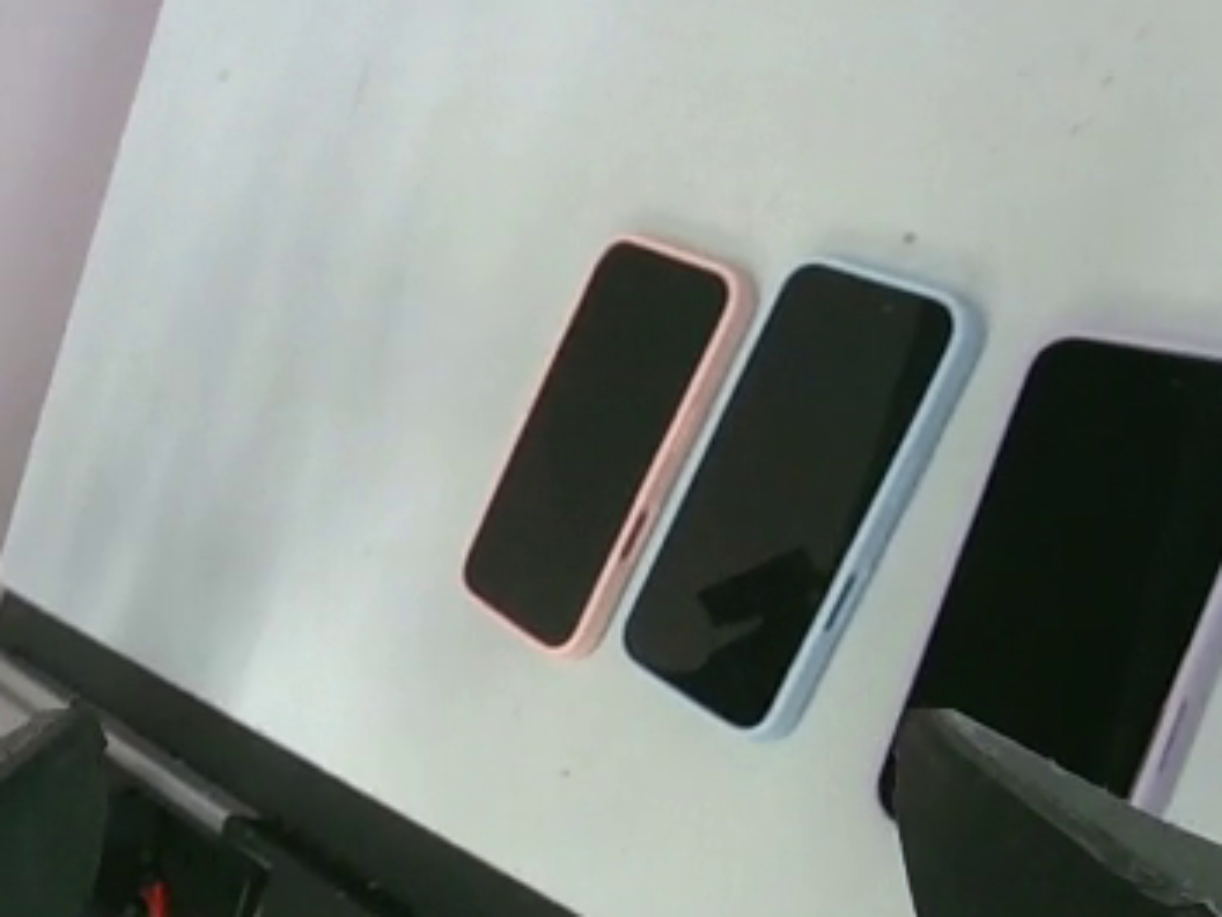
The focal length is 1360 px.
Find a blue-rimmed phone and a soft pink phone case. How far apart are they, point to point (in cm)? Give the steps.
Blue-rimmed phone: pixel (855, 369), depth ≈ 42.3 cm
Soft pink phone case: pixel (741, 307), depth ≈ 47.0 cm
Gap across the image ≈ 4.0 cm
Depth gap = 47.0 - 42.3 = 4.7 cm
Distance = √(gap across the image² + depth gap²) = √(4.0² + 4.7²) = 6.2 cm
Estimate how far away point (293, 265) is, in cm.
67.8
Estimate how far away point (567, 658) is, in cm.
50.0
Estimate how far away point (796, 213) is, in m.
0.463
